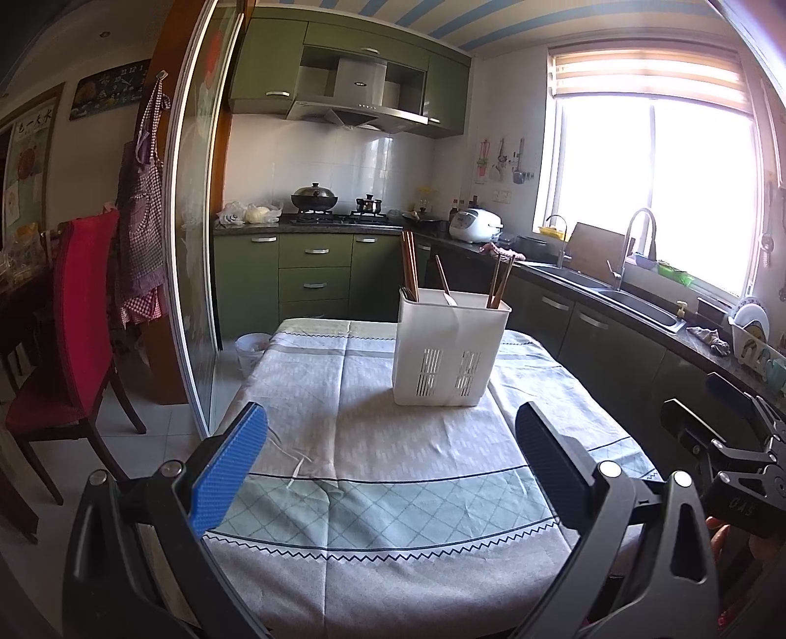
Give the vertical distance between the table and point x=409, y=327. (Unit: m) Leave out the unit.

0.124

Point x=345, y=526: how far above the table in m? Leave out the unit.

0.000

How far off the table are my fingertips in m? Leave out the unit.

0.189

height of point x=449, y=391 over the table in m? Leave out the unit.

0.028

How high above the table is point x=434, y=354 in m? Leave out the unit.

0.088

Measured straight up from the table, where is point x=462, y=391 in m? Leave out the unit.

0.028

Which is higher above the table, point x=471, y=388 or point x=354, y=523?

point x=471, y=388

